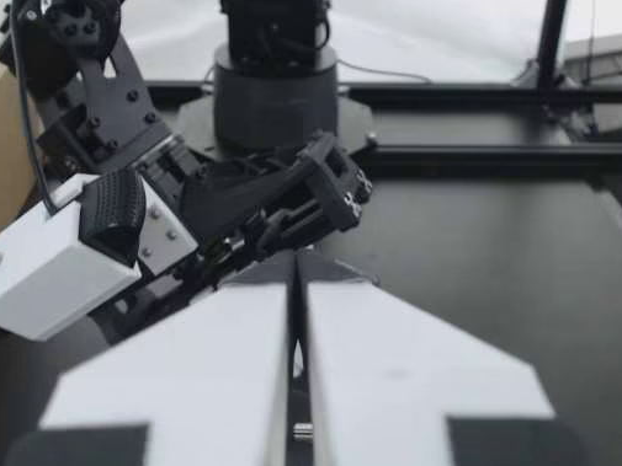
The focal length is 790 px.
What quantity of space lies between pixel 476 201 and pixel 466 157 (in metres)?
0.070

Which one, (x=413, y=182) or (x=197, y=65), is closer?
(x=413, y=182)

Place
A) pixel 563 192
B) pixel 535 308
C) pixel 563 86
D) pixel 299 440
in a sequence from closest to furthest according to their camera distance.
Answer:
pixel 299 440
pixel 535 308
pixel 563 192
pixel 563 86

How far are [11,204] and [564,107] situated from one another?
0.601 meters

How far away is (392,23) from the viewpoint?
0.997 m

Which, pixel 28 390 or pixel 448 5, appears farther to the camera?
pixel 448 5

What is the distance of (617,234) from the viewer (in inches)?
26.30

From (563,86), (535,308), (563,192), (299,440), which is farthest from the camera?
(563,86)

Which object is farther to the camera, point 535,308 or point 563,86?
point 563,86

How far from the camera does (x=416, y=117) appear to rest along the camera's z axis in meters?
0.857

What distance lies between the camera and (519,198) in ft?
2.346

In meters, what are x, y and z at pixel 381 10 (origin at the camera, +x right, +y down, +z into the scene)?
(0.089, -0.282, 0.993)

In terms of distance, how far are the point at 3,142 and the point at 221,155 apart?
0.634 ft

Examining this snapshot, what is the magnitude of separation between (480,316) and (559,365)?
0.068 m

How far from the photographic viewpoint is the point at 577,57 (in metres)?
0.991

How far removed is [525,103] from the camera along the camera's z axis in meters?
0.896

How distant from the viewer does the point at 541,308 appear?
0.582 m

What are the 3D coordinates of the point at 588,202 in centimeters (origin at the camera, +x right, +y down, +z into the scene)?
(25.1, -2.8, 71.3)

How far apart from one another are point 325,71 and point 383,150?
0.097m

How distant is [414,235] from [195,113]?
0.274 m

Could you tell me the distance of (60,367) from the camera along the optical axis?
0.519m

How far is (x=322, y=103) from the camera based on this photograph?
733 millimetres

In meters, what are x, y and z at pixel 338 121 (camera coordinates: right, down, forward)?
(0.027, -0.111, 0.780)
